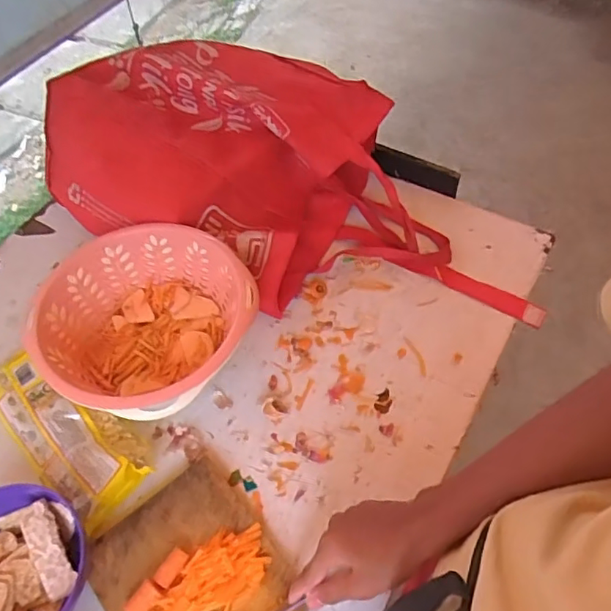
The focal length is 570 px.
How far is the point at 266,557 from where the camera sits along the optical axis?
0.576 metres

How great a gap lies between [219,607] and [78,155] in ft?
1.849

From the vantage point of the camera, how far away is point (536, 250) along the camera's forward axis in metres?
0.802

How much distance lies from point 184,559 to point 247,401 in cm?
19.0

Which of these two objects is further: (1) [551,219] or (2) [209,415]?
(1) [551,219]

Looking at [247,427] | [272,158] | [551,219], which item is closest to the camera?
[247,427]

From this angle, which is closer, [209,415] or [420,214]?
[209,415]

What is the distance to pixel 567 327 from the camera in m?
1.749

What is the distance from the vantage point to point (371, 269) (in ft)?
2.573

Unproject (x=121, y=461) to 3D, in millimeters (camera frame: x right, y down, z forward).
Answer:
(-193, 163, 593)

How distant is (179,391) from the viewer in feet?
1.967

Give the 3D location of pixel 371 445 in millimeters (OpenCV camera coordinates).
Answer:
(75, 159, 643)

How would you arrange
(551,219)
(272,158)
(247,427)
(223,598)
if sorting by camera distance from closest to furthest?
(223,598) < (247,427) < (272,158) < (551,219)

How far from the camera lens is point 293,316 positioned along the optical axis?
74.4 centimetres

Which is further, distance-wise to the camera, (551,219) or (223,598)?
(551,219)

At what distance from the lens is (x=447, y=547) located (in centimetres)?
45.6

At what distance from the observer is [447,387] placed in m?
0.681

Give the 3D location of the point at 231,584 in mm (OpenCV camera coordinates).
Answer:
(-73, 274, 555)

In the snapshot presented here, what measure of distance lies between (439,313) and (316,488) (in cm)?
27.4

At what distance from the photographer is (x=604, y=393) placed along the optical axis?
0.379 meters

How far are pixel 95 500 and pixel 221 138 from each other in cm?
47.4

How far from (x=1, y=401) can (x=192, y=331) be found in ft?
0.750

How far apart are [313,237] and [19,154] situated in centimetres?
204.7
